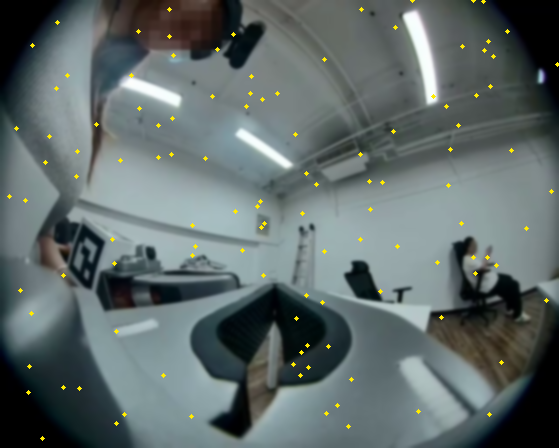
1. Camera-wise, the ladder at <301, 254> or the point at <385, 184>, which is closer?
The point at <385, 184> is in front.
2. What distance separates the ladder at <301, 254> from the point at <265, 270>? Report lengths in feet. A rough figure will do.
Looks like 3 feet.
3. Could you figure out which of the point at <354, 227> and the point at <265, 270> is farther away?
Probably the point at <265, 270>.
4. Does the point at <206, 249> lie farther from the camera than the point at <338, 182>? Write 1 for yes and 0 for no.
0
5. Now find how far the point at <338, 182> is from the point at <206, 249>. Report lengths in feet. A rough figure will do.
Close to 10 feet.
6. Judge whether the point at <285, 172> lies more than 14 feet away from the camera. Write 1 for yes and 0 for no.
0
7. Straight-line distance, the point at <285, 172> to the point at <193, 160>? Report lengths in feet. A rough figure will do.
Close to 7 feet.
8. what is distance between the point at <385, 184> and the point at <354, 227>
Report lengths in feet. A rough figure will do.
Roughly 3 feet.
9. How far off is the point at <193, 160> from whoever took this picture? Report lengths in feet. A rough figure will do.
Around 8 feet.
